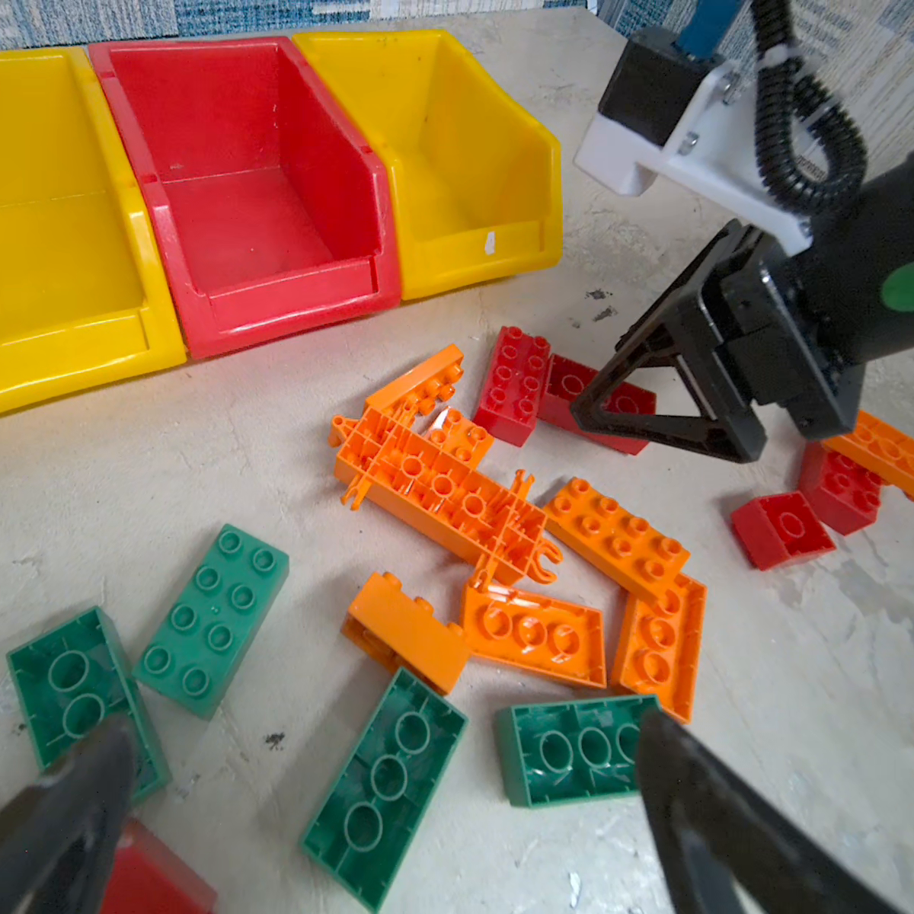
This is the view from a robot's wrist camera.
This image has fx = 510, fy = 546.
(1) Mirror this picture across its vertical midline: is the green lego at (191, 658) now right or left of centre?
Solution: Right
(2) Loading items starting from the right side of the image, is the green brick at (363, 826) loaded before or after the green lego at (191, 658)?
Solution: Before
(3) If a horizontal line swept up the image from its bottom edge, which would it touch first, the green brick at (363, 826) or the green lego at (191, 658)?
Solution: The green brick
